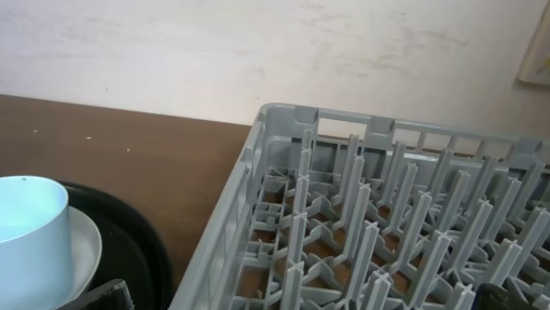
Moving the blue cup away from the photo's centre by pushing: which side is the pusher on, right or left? right
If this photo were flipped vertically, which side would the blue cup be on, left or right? left
